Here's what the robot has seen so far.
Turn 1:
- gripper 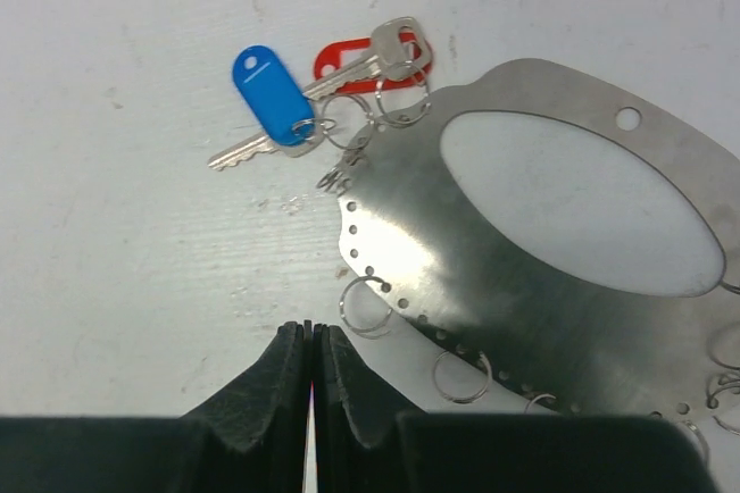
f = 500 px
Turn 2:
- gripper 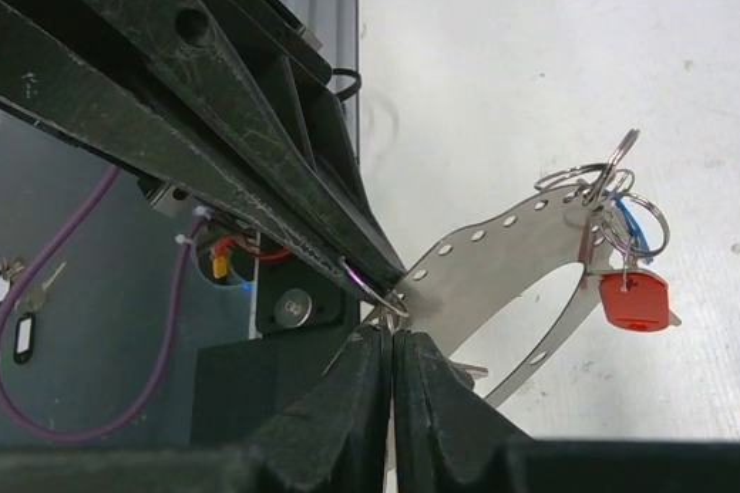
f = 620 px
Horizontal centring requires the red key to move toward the left.
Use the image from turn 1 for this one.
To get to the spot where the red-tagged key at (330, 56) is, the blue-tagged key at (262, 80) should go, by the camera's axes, 2.9 centimetres to the right, 0.9 centimetres up and 0.2 centimetres back.
